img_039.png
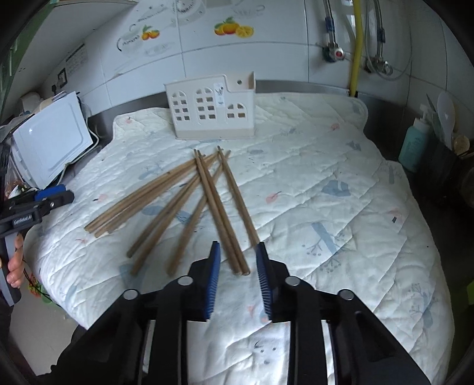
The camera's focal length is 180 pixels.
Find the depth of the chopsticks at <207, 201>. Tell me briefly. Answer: 23.5 centimeters, roughly.
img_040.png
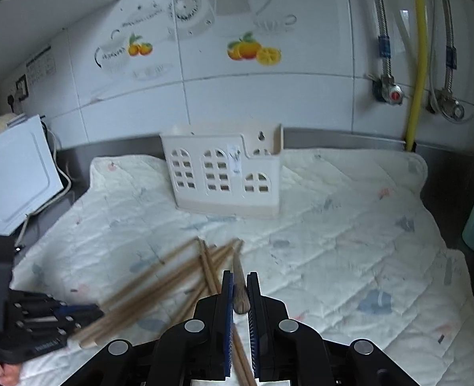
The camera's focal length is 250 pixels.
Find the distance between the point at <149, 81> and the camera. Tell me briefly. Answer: Approximately 47.6 centimeters.
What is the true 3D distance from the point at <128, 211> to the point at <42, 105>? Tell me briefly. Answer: Roughly 53.8 centimeters in a straight line.
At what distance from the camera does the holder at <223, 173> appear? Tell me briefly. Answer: 38.0 centimeters, roughly.
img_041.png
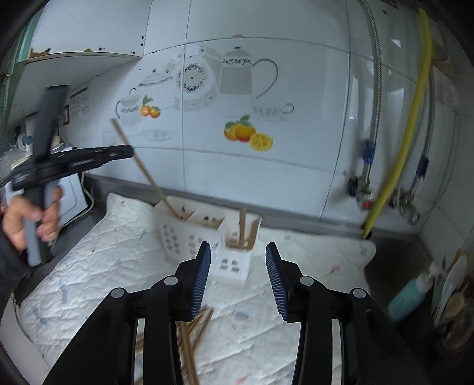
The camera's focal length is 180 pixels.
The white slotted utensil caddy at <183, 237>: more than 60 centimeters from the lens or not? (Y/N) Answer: N.
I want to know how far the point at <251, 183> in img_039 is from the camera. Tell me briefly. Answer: That's 25.8 centimeters.
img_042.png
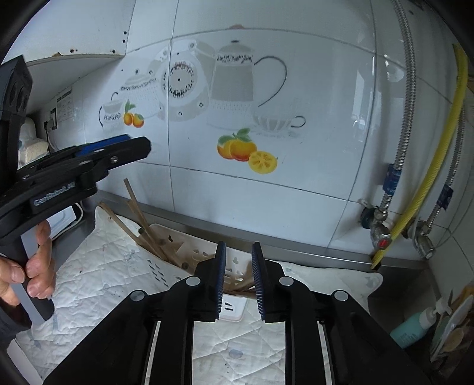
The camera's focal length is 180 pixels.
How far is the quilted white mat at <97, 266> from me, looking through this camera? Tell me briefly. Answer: That's 34.3 centimeters.
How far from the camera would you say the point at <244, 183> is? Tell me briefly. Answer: Maybe 31.1 centimeters.
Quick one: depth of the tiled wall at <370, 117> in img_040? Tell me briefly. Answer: 40.5 centimeters or so.
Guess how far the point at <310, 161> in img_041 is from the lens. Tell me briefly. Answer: That's 33.2 centimeters.
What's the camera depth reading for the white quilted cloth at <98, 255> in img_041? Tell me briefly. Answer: Depth: 36.2 centimeters.
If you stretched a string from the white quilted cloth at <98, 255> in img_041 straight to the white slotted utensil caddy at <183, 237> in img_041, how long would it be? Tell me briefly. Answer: Best guess: 28.4 centimeters.
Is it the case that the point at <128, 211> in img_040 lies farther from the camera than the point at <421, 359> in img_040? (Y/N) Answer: Y.
